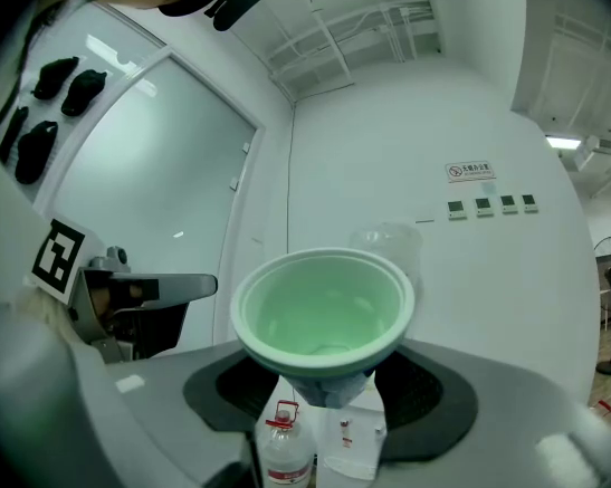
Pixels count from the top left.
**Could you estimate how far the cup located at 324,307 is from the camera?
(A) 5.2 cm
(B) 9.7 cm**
B

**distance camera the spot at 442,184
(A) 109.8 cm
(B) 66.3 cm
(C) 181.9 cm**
B

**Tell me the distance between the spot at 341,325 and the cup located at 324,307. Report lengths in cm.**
1.6 cm

